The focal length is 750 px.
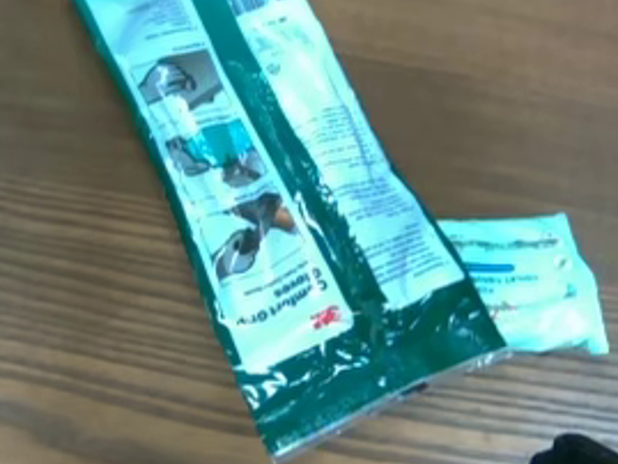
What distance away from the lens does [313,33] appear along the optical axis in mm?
447

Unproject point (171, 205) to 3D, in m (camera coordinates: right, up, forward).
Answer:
(-0.075, 0.014, 0.398)

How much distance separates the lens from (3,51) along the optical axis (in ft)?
1.308

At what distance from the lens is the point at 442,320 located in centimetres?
38.7

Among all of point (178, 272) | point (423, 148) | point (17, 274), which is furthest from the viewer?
point (423, 148)

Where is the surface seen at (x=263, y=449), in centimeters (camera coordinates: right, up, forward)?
(-2.4, -10.8, 37.7)

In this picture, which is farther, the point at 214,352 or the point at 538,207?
the point at 538,207

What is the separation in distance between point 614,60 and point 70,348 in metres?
0.410

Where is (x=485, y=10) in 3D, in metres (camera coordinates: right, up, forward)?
(0.116, 0.149, 0.521)

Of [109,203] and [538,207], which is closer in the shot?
[109,203]

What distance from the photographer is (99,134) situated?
15.80 inches

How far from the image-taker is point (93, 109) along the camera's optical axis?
0.405 m

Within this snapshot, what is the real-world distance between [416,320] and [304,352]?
0.192ft

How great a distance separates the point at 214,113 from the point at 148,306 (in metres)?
0.113

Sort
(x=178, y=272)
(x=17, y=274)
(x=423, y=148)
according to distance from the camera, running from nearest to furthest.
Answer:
(x=17, y=274)
(x=178, y=272)
(x=423, y=148)

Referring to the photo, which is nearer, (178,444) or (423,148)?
(178,444)

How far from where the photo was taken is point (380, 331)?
0.380m

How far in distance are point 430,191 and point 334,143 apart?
0.075 meters

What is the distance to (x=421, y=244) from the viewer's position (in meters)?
0.405

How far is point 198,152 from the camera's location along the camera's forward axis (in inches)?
15.76

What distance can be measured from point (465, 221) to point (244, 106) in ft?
0.484

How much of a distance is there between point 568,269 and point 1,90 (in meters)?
0.329

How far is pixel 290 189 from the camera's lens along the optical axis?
0.402m
